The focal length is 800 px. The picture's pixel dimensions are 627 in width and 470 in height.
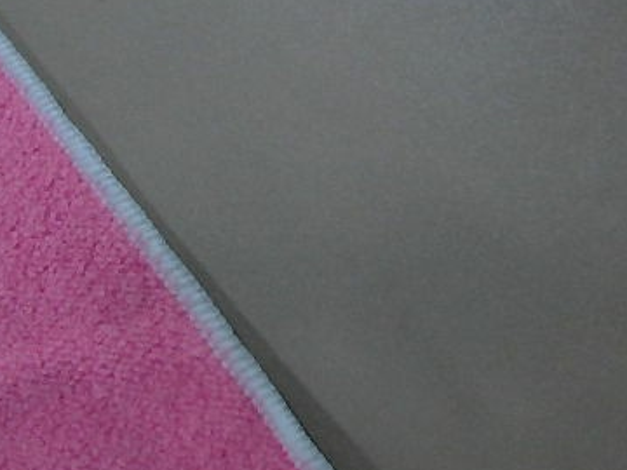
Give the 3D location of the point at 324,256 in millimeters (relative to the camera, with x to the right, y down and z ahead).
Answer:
(3, 5, 181)

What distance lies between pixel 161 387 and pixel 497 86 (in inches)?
4.05

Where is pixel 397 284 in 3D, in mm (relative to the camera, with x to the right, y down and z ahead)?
(18, 11, 174)

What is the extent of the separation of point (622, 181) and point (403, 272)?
49 millimetres

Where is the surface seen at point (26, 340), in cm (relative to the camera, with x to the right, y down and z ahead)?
(-7.2, 2.7, 20.7)

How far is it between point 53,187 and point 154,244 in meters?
0.035

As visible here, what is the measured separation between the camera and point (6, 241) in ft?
0.702

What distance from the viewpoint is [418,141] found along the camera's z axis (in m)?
0.176

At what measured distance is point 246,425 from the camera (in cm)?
18.1

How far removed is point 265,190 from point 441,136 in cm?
4.3

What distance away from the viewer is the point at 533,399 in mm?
160

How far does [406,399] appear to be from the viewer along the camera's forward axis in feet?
0.558

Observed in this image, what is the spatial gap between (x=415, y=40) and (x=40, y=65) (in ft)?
0.345

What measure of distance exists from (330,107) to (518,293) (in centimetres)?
6.1

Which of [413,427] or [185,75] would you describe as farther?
[185,75]

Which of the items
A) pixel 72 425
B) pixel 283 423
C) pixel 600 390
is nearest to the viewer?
pixel 600 390

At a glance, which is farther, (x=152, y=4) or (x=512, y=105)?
(x=152, y=4)

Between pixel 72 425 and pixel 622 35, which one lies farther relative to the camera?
pixel 72 425

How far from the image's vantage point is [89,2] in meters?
0.217

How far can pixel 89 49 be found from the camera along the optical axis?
215mm

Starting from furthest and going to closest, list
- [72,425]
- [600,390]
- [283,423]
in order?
1. [72,425]
2. [283,423]
3. [600,390]

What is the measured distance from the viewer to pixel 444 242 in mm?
171

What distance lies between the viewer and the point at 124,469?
0.192m
